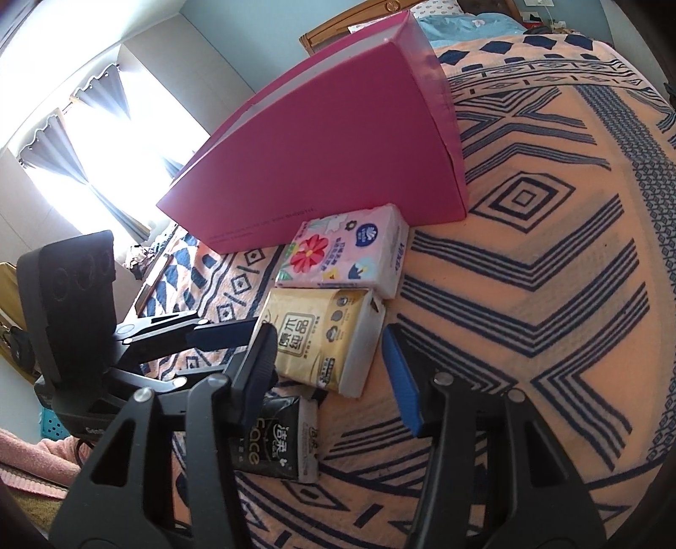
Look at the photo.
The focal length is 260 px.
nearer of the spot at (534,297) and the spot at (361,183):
The spot at (534,297)
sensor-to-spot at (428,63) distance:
122 millimetres
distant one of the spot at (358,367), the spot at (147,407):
The spot at (358,367)
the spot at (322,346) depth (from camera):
118 millimetres
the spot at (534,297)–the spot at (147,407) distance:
154 millimetres
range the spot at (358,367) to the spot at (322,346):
20 millimetres
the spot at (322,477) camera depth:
99 millimetres
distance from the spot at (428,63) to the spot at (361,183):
99 millimetres
